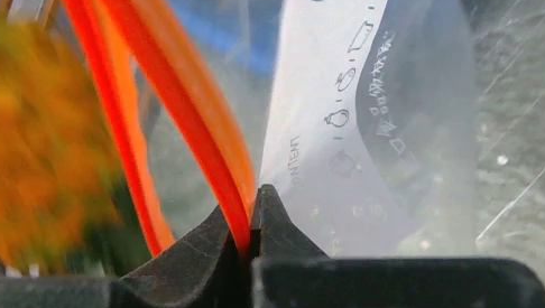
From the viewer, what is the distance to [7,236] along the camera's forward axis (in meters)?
0.17

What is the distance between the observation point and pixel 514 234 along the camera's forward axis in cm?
37.4

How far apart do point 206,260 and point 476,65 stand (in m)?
0.37

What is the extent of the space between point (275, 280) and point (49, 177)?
164mm

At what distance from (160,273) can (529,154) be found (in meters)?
0.36

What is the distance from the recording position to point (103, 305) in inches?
1.35

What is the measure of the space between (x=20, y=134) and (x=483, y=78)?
0.35 metres

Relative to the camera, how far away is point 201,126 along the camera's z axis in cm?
7.2

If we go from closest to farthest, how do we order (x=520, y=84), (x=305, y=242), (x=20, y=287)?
(x=20, y=287)
(x=305, y=242)
(x=520, y=84)

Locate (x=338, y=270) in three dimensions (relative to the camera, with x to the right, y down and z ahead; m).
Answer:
(0.005, 0.008, 0.036)

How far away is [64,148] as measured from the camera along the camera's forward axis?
0.18 m

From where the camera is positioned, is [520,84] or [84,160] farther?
[520,84]

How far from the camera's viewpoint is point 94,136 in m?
0.18

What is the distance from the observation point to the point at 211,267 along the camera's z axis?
86 millimetres

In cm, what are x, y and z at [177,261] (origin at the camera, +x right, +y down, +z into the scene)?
(-1.7, 2.0, 9.0)

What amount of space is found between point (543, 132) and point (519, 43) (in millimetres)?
73

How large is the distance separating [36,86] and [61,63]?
13mm

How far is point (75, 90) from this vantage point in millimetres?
181

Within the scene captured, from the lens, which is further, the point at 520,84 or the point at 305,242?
the point at 520,84

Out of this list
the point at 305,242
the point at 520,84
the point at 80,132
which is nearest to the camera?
the point at 305,242

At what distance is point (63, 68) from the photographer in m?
0.18

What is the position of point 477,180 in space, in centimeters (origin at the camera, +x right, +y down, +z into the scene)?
(16.5, 2.1, 39.3)
